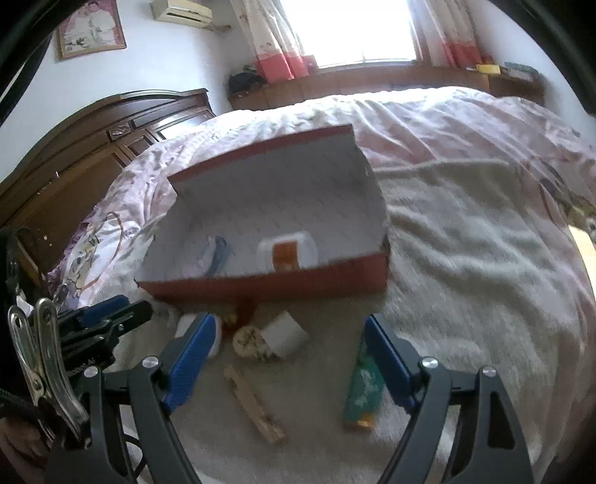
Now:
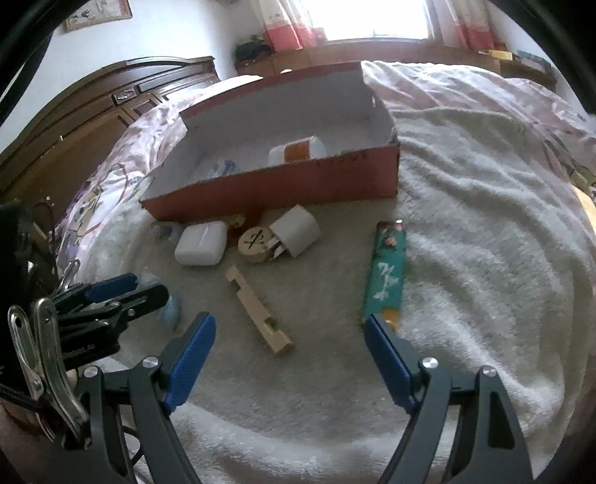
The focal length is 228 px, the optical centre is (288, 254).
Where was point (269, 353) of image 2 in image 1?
[264, 442]
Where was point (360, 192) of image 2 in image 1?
[348, 290]
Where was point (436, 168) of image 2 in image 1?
[428, 247]
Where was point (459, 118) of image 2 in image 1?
[455, 173]
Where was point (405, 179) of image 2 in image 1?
[395, 267]
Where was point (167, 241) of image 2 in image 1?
[165, 325]
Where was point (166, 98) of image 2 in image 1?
[160, 134]
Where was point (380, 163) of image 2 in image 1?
[368, 268]
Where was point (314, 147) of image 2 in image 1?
[303, 248]
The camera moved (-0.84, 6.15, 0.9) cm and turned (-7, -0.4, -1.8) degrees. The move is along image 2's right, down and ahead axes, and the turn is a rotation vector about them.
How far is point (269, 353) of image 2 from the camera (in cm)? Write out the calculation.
Match in image 1: (264, 442)
Lens distortion: too large to triangulate
Depth ≈ 14.0 cm
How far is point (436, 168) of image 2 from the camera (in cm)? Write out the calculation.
Match in image 1: (428, 247)
Lens distortion: too large to triangulate
Depth ≈ 18.3 cm
